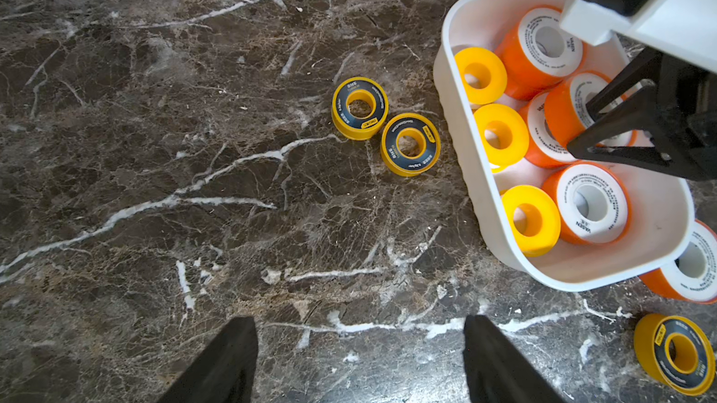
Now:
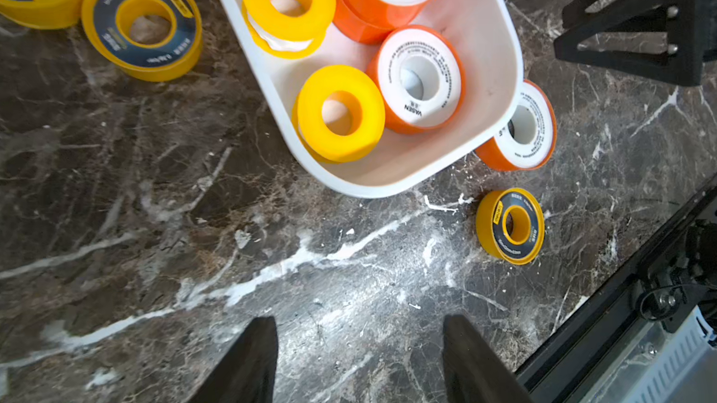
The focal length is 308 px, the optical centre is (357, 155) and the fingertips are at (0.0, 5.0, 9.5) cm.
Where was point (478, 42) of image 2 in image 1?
[646, 182]
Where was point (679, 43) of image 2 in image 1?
out of view
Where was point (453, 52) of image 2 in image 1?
[621, 187]
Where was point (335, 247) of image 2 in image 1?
[505, 319]
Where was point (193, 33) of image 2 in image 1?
[434, 152]
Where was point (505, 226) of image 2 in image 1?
[668, 351]
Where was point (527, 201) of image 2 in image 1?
[694, 334]
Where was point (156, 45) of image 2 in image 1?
[414, 157]
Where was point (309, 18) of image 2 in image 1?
[509, 151]
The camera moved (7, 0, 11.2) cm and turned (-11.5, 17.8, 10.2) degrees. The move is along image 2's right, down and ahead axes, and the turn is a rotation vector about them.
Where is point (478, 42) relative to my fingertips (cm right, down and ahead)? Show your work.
Same point in image 1: (646, 182)
Lens distortion: small, but non-square pixels can throw off triangulation
Depth by eye ~ 21.8 cm
Right of the camera ~ 8.5 cm
Down from the camera ~ -7.5 cm
Offset = (right, down, depth) - fingertips = (8.5, -7.5, 21.8) - (0.0, 5.0, 9.5) = (8.5, -12.5, 12.3) cm
Between the fingers? no
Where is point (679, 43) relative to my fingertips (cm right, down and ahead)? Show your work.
Same point in image 1: out of view, so can't triangulate
Depth by eye ~ 17.8 cm
Right of the camera ~ 18.7 cm
Down from the camera ~ -6.1 cm
Offset = (right, down, depth) - fingertips = (18.7, -6.1, 17.8) - (0.0, 5.0, 9.5) = (18.7, -11.1, 8.3) cm
Between the fingers? no
